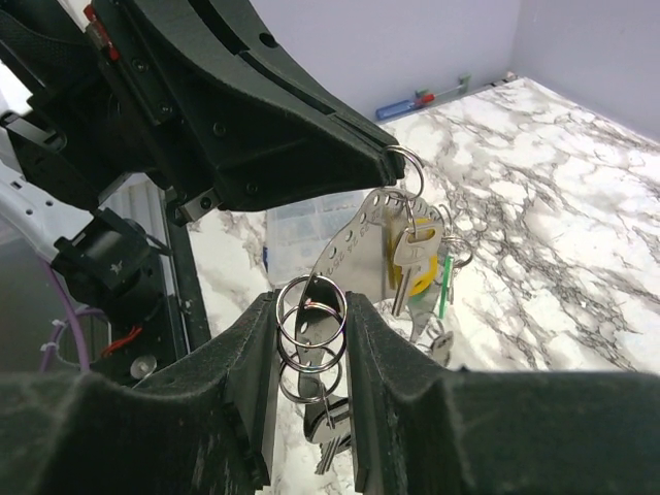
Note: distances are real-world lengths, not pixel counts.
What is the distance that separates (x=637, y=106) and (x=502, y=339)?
489 millimetres

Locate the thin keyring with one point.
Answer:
[406, 166]

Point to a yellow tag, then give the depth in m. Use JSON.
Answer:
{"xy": [398, 281], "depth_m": 0.175}

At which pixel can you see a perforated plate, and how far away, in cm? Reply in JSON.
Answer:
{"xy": [355, 248], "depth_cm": 16.1}

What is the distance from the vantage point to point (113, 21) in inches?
6.03

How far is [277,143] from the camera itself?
16.8cm

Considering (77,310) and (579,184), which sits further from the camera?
(579,184)

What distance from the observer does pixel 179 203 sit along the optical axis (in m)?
0.192

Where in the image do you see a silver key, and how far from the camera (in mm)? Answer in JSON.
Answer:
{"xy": [410, 258], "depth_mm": 171}

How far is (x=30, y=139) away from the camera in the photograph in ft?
0.828

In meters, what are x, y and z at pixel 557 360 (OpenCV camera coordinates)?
(0.228, 0.112, 0.407)

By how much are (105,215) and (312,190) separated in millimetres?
331

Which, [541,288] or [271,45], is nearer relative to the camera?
[271,45]

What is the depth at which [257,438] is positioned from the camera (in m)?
0.081

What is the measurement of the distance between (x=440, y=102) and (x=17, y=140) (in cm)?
71.5

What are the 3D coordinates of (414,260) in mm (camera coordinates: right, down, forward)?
(34, 4, 172)

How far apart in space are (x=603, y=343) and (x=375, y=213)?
0.381 metres

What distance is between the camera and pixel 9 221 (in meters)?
0.373

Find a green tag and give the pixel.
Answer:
(443,288)

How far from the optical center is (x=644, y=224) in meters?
0.511

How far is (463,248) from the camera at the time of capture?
52.3cm

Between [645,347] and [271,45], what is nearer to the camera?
[271,45]
